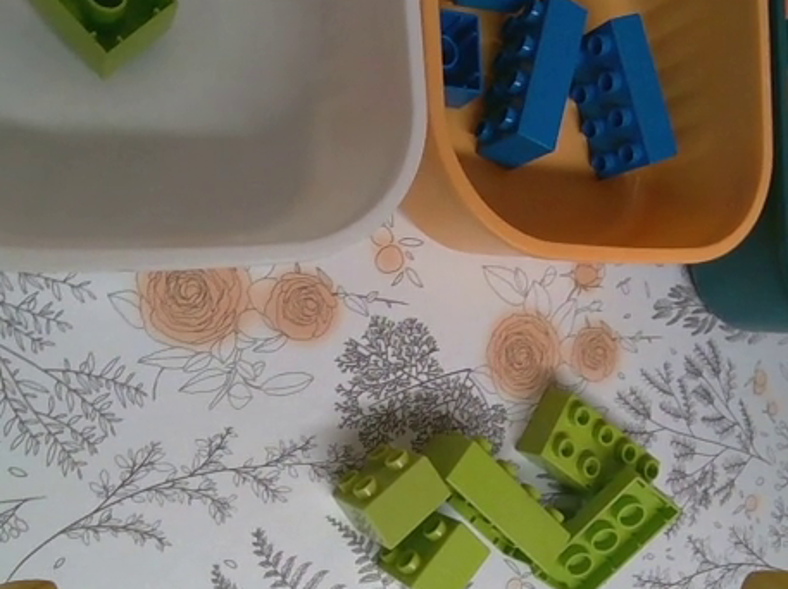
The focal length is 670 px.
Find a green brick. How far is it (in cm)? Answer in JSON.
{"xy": [437, 562], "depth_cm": 25.0}
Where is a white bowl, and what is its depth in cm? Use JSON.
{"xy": [261, 136], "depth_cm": 25.2}
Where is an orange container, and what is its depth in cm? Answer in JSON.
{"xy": [685, 209], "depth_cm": 29.7}
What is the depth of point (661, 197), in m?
0.31
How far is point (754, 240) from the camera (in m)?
0.30
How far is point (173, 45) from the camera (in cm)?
23.9
